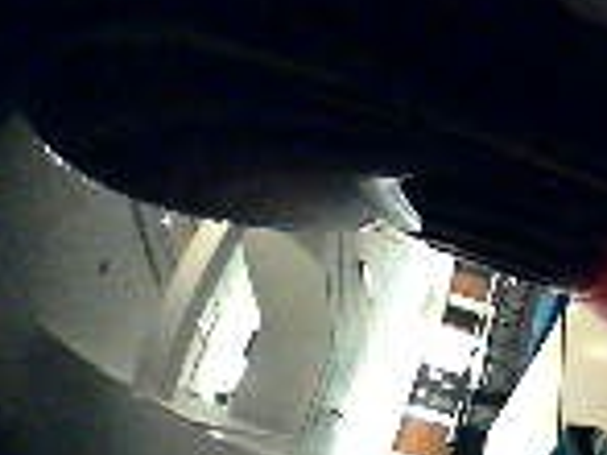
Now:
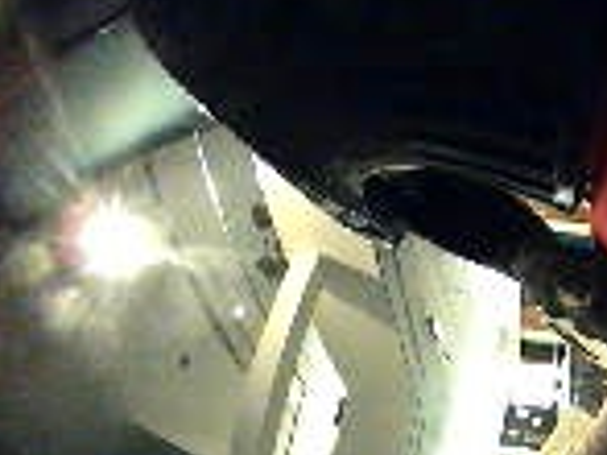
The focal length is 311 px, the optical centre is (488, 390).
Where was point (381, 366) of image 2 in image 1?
[302, 298]
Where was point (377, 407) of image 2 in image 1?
[290, 343]
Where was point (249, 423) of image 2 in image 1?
[159, 343]
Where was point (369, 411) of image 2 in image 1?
[281, 346]
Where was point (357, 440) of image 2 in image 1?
[263, 375]
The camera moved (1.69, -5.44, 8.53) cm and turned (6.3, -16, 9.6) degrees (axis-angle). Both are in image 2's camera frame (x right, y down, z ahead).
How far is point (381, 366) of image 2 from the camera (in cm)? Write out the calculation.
Match in image 1: (302, 298)
Lens distortion: too large to triangulate
Depth by eye ≈ 377.6 cm
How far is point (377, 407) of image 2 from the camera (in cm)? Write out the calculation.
Match in image 1: (290, 343)
Lens distortion: too large to triangulate
Depth by eye ≈ 398.4 cm
